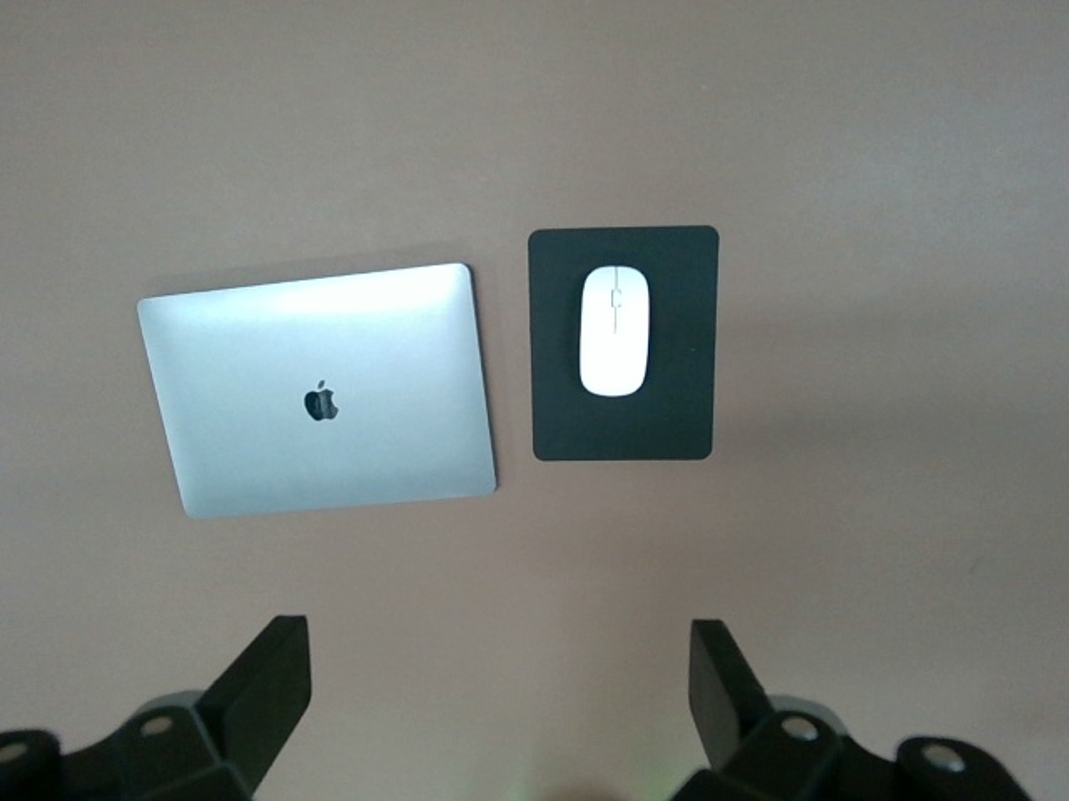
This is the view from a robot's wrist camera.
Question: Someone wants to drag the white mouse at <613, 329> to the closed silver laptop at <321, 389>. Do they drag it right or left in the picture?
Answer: left

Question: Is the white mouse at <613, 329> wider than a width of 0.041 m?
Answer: yes

